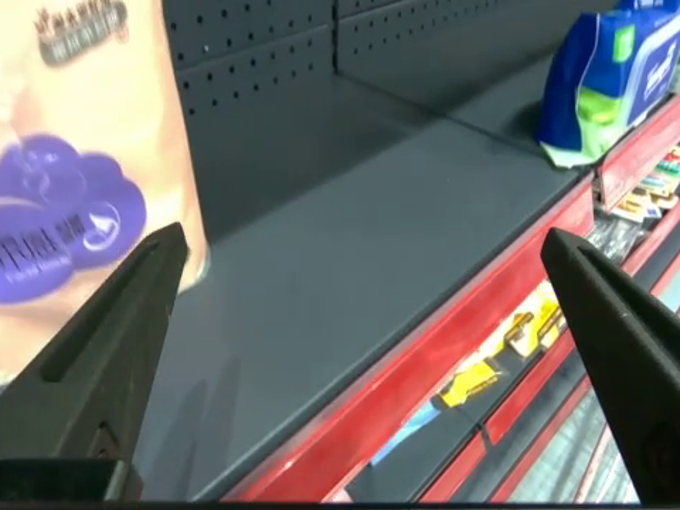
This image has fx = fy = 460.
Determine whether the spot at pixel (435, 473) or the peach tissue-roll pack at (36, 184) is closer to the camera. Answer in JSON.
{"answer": "peach tissue-roll pack at (36, 184)"}
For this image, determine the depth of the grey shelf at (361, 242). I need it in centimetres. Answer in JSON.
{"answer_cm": 29.5}
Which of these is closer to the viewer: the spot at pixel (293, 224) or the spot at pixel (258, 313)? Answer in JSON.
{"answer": "spot at pixel (258, 313)"}
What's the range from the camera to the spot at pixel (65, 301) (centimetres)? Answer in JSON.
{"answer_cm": 20.8}
